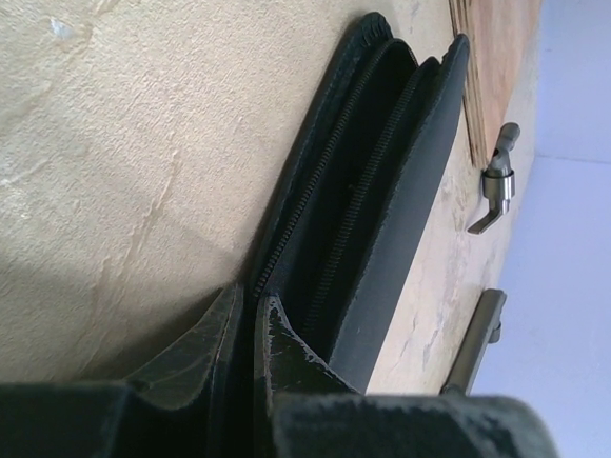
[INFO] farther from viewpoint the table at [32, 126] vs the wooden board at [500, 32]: wooden board
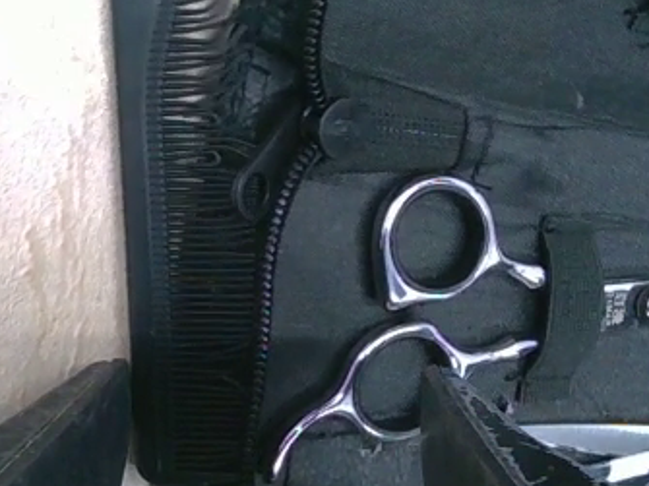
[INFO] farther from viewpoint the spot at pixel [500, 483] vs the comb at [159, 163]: comb at [159, 163]
